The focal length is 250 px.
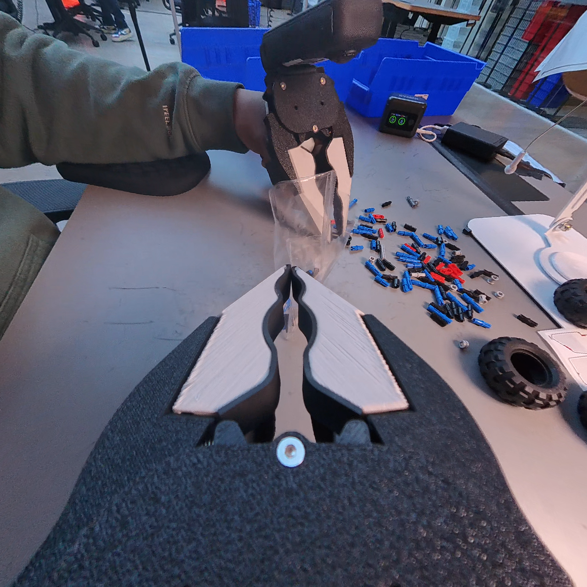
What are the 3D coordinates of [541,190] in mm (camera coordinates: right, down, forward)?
(429, -178, 427)

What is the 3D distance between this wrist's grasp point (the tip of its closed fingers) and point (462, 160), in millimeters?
513

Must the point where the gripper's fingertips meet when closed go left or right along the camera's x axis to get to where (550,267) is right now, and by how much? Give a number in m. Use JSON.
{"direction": "right", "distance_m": 0.304}

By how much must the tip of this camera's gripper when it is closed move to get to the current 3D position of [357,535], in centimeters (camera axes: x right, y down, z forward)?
(1.1, 5.5, -11.2)

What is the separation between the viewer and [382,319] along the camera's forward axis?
0.234 meters

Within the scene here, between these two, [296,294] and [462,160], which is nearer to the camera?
[296,294]

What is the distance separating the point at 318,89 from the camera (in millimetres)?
236

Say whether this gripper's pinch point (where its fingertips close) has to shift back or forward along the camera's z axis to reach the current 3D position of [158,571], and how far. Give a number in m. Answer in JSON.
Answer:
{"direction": "back", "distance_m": 0.115}

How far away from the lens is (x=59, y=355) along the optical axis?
18.5cm

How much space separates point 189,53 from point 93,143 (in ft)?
1.129

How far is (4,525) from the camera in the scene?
130 millimetres

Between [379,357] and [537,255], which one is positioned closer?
[379,357]

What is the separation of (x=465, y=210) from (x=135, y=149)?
457mm

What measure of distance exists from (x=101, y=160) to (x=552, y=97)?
535.8 cm

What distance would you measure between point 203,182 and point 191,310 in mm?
214

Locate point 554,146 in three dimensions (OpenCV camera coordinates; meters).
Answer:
(2.794, -1.571, 2.640)

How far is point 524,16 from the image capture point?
3493 millimetres

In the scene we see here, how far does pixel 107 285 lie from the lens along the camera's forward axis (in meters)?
0.226

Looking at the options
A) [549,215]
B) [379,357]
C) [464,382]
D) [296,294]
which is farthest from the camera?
[549,215]

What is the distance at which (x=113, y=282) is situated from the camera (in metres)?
0.229

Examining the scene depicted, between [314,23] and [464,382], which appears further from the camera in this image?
[464,382]

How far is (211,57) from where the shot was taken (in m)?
0.503

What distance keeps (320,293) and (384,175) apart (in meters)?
0.382

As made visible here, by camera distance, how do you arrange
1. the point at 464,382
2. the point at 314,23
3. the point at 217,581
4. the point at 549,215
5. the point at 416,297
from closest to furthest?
the point at 217,581
the point at 314,23
the point at 464,382
the point at 416,297
the point at 549,215

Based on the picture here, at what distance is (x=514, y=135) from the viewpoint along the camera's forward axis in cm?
272.3

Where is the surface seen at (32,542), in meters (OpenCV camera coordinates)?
(-0.135, 0.129, 0.127)

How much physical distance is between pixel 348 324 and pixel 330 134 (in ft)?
0.798
